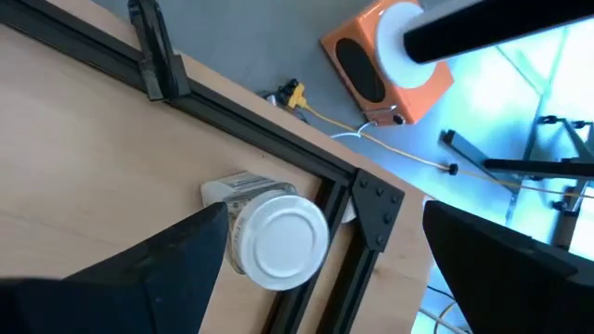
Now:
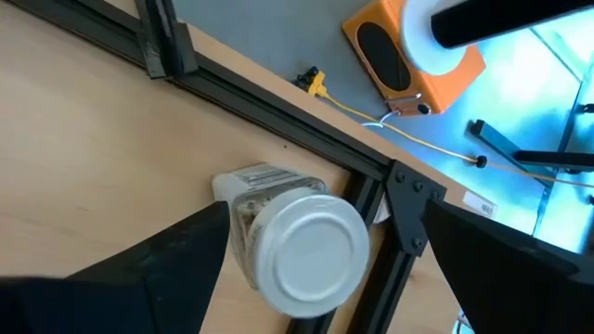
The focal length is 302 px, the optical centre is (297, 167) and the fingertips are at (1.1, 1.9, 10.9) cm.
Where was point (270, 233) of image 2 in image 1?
[251, 225]
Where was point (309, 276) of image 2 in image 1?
[282, 258]
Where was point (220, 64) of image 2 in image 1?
[209, 88]
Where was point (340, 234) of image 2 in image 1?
[304, 225]
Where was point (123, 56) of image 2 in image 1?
[125, 80]
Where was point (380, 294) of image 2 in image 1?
[349, 286]
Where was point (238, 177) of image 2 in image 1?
[223, 184]
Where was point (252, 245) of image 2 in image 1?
[237, 234]
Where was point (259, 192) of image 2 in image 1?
[242, 194]
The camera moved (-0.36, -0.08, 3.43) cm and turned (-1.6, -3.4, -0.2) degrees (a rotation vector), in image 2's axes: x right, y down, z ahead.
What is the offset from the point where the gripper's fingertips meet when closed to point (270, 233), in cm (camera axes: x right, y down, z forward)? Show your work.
Same point in image 1: (251, 225)
Lens distortion: small
With the camera's turn undone = (251, 225) rotated by (1.6, 3.4, 0.2) degrees = (269, 216)
Parallax in y = 216 - 233 = -17 px
Pixels from centre = 216 - 167 = 49 px
Depth = (focal length × move down - pixels from centre × move ahead) / parallax = (302 × (-0.08) - 49 × 3.43) / (-17) = (-24.16 - 168.07) / (-17) = -192.23 / (-17) = 11.3 cm
Right of the camera = (x - centre x) × depth / focal length = (270 - 297) × 11.3 / 302 = -1.0 cm
Down from the camera = (y - centre y) × depth / focal length = (233 - 167) × 11.3 / 302 = 2.5 cm
From the fingertips = (right, down, depth) - fingertips = (-1.0, 2.5, 11.3) - (1.1, 1.9, 10.9) = (-2.1, 0.6, 0.4) cm
Between the fingers? maybe
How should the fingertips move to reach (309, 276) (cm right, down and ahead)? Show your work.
Same point in image 1: (282, 258)
Lens distortion: small
With the camera's turn undone = (282, 258) rotated by (1.6, 3.4, 0.2) degrees = (300, 249)
Parallax in y = 249 - 276 = -27 px
Pixels from centre = 249 - 167 = 82 px
Depth = (focal length × move down - pixels from centre × move ahead) / parallax = (302 × (-0.08) - 82 × 3.43) / (-27) = (-24.16 - 281.26) / (-27) = -305.42 / (-27) = 11.3 cm
Right of the camera = (x - centre x) × depth / focal length = (309 - 297) × 11.3 / 302 = 0.4 cm
Down from the camera = (y - centre y) × depth / focal length = (276 - 167) × 11.3 / 302 = 4.1 cm
From the fingertips = (right, down, depth) - fingertips = (0.4, 4.1, 11.3) - (1.1, 1.9, 10.9) = (-0.7, 2.2, 0.4) cm
Between the fingers? no
